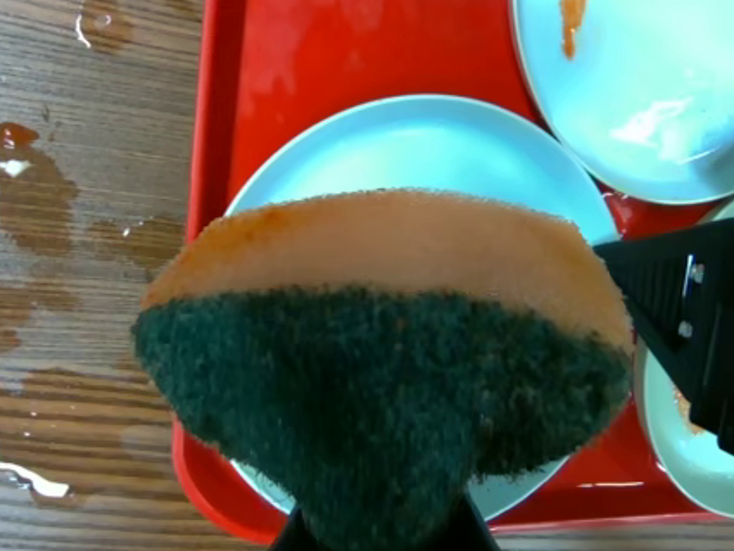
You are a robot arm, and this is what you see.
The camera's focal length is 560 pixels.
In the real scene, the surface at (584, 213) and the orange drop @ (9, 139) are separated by 8.7 inches, point to point.
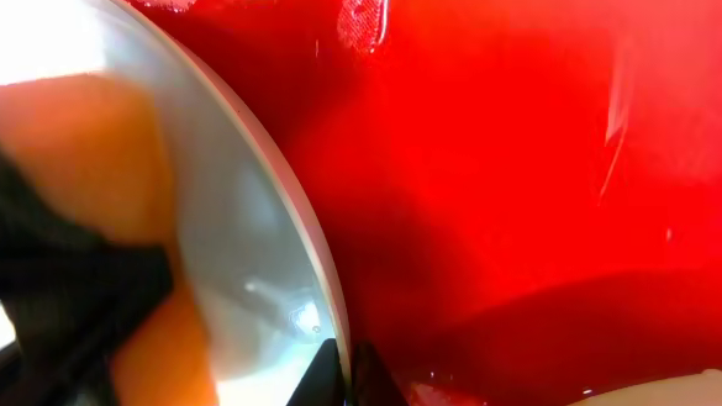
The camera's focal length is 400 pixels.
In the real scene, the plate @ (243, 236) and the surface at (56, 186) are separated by 1.5 inches, point to point.
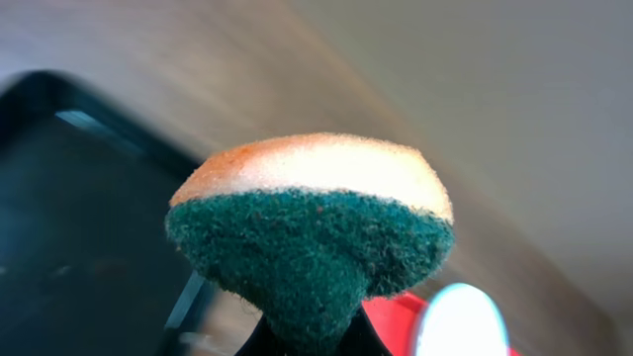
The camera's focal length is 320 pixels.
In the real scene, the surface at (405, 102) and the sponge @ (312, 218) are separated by 18.6 inches, point to point.
